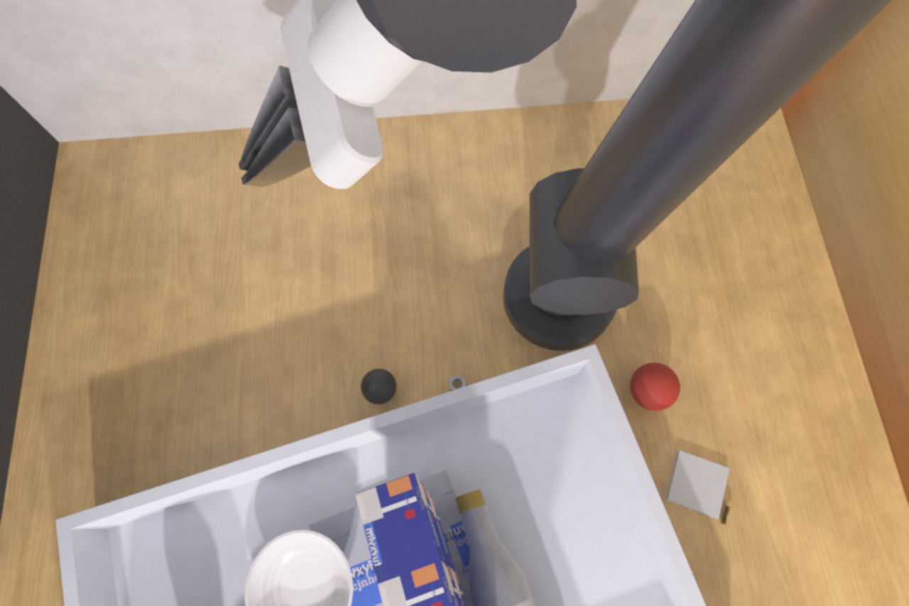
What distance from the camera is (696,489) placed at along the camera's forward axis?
0.71 meters

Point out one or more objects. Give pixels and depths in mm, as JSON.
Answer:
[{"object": "ball", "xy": [378, 386], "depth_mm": 717}]

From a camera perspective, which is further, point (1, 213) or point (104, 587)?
point (1, 213)

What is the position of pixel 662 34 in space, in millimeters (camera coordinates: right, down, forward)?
(265, -342, 786)

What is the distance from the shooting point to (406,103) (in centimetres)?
87.0

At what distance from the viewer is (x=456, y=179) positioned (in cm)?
85.9

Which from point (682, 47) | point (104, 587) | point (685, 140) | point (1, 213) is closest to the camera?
point (682, 47)

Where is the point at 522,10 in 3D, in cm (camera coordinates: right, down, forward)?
(3.6, -15.8, 33.3)

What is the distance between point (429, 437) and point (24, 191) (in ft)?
2.00

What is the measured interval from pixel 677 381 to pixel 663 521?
6.28 inches

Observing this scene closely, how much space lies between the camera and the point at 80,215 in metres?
0.84

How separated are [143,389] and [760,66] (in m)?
0.73

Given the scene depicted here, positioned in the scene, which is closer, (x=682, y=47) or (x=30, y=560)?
(x=682, y=47)

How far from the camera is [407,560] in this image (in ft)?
1.75

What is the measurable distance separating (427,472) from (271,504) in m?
0.18

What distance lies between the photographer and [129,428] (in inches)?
29.27

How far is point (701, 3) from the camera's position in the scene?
35.2 centimetres

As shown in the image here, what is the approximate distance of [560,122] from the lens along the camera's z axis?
890mm
